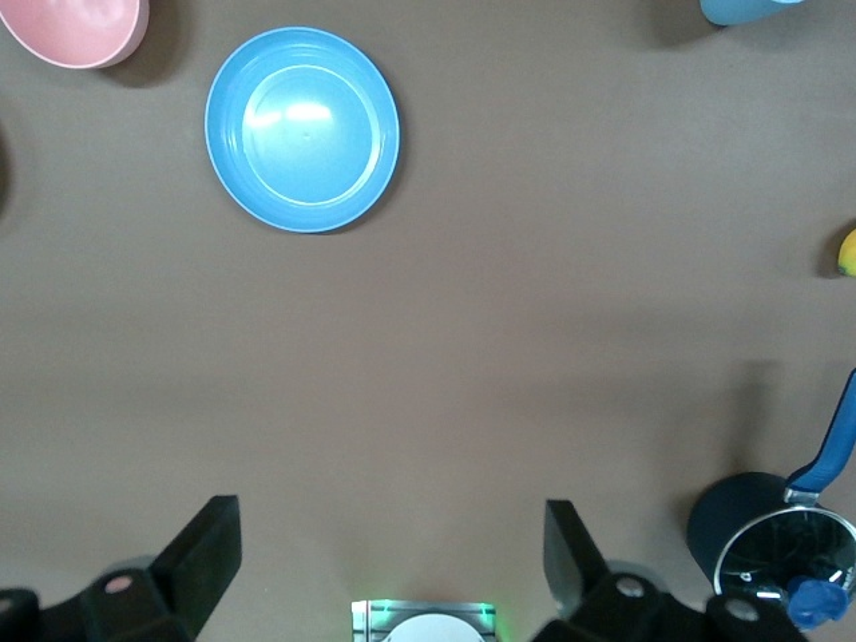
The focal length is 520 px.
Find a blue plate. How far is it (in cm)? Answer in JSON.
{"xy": [301, 117], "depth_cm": 54.0}
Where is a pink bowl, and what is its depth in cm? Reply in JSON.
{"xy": [75, 34], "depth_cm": 51.8}
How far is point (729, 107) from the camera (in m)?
0.539
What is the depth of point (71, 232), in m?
0.578
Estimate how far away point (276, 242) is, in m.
0.580
